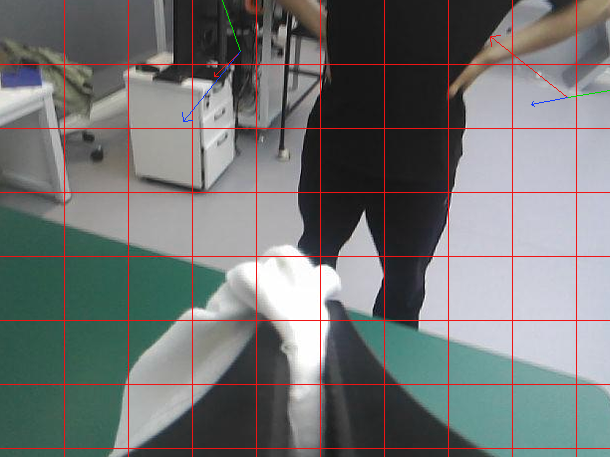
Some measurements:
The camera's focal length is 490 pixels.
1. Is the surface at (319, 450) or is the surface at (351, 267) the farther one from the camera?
Comparing how far the surface at (319, 450) and the surface at (351, 267) are from the camera, the farther is the surface at (351, 267).
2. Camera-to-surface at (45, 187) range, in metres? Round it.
The scene depth at the surface at (45, 187) is 2.3 m.
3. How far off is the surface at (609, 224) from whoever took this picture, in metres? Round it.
The scene depth at the surface at (609, 224) is 2.4 m.
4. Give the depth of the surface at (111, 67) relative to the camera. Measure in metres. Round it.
The estimated depth of the surface at (111, 67) from the camera is 3.3 m.
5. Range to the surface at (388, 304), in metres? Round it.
The camera's distance to the surface at (388, 304) comes out to 1.4 m.
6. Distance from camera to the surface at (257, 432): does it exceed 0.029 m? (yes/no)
Yes
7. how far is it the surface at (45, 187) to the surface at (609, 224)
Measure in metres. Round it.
The segment joining the surface at (45, 187) and the surface at (609, 224) has a length of 2.7 m.
